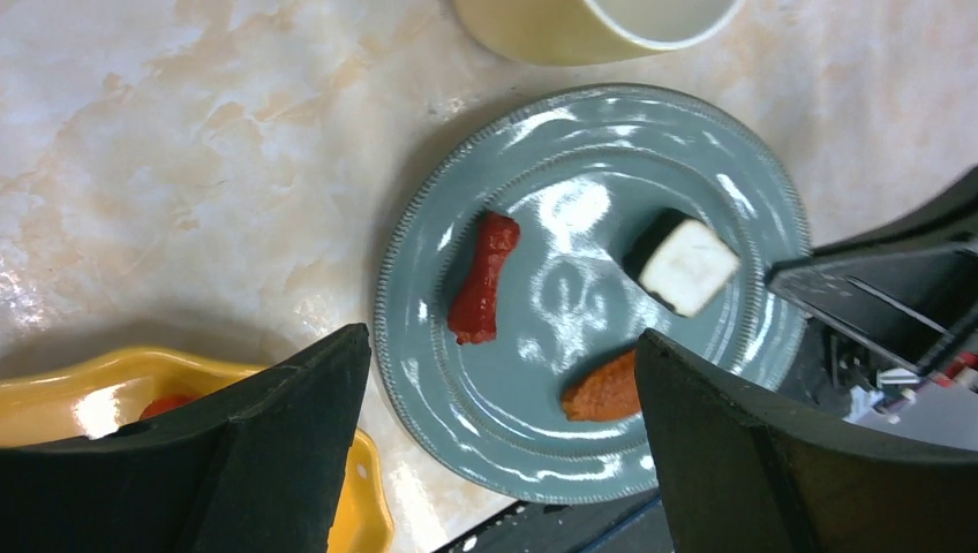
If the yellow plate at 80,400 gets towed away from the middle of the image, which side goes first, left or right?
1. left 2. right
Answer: 1
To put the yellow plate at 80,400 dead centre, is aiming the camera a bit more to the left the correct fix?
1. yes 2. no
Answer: 1
